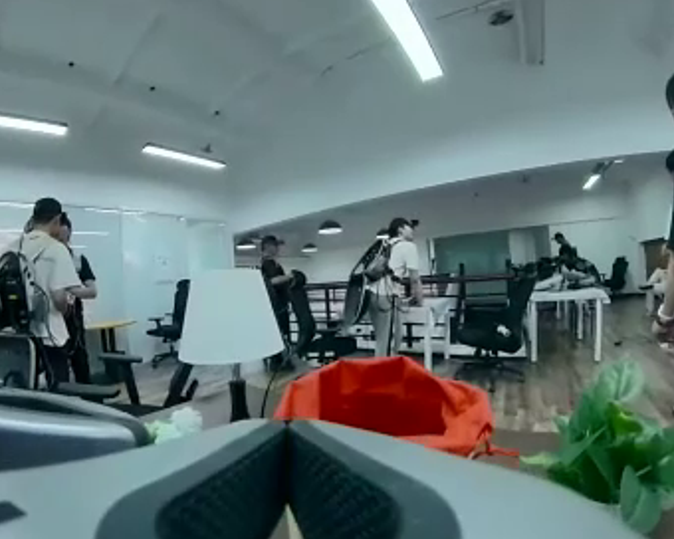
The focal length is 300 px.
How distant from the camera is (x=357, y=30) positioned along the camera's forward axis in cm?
279.1

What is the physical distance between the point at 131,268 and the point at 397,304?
387.8 cm

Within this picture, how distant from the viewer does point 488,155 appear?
338.5 centimetres

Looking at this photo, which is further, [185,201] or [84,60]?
[185,201]

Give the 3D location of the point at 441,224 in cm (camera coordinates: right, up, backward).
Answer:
(186.1, 79.2, -525.5)

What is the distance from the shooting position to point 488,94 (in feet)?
10.59

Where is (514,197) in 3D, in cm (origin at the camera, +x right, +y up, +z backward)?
(295.4, 119.0, -463.1)

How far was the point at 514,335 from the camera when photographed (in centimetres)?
259.3

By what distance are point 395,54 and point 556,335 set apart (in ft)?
14.45

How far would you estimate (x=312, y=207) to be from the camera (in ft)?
15.49

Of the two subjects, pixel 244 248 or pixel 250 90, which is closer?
pixel 250 90

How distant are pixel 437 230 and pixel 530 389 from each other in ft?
11.30

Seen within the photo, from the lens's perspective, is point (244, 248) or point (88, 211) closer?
point (88, 211)

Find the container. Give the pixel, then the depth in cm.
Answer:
(387, 397), 33.4 cm

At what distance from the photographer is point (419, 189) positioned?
12.694 ft

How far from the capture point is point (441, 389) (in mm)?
276

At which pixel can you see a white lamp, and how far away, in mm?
(226, 320), 518 mm

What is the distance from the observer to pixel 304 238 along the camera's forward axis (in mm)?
5948

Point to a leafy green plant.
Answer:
(619,464)

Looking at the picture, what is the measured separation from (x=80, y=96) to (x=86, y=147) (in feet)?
3.25
